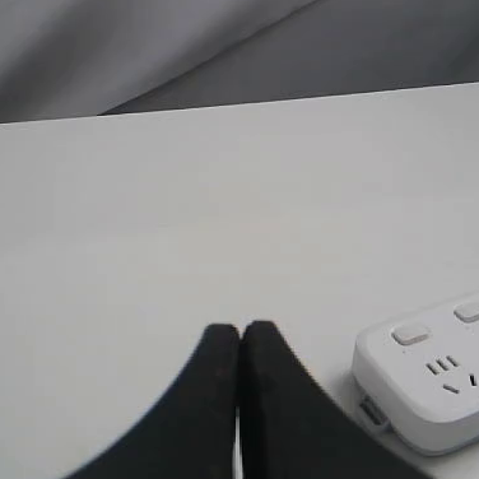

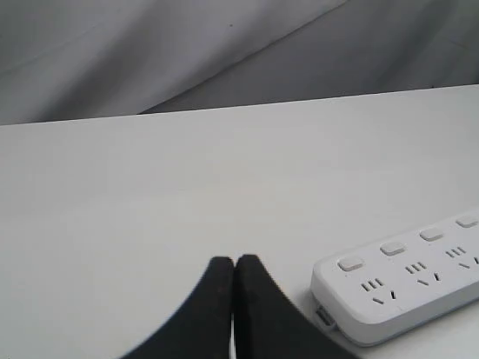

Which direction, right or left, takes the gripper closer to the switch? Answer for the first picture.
right
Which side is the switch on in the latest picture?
right
